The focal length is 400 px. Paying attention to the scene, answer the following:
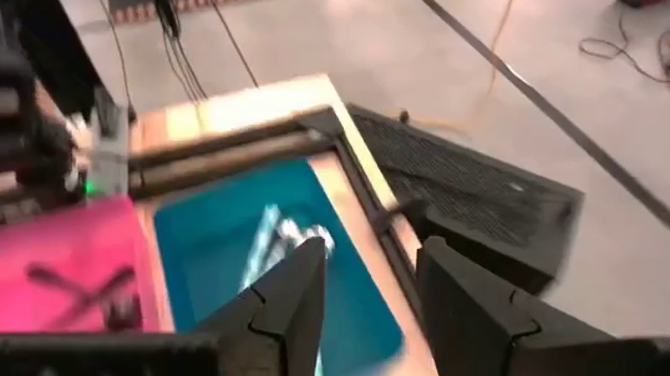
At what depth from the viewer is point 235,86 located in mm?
2070

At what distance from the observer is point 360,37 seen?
238.5cm

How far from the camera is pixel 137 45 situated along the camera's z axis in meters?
2.320

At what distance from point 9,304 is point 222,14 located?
2496mm

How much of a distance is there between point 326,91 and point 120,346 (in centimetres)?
65.7

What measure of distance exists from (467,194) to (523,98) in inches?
54.06

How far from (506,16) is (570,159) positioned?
4.013 ft

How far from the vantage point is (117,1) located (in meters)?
2.617

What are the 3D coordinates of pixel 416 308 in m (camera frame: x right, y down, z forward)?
(0.084, 0.124, 0.416)

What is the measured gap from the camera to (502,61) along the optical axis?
221.0cm

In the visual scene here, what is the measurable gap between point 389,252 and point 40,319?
15.34 inches

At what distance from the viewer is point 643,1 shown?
2.464 m

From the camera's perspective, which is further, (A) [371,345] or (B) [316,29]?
(B) [316,29]

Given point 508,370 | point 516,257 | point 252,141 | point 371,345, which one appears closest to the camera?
point 508,370

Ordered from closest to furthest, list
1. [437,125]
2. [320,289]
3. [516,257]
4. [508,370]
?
[508,370]
[320,289]
[516,257]
[437,125]

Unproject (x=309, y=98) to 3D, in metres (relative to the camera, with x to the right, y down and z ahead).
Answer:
(-0.042, -0.145, 0.657)

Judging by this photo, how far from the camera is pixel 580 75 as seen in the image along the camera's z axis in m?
2.122

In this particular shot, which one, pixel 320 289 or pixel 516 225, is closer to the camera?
pixel 320 289

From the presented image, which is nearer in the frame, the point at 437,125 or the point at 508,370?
the point at 508,370

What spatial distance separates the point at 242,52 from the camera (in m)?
2.282

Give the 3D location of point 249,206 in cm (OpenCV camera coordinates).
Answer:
(-10.7, 2.3, 50.7)

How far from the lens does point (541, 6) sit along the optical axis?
8.491 ft

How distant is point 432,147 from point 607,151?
4.071 feet
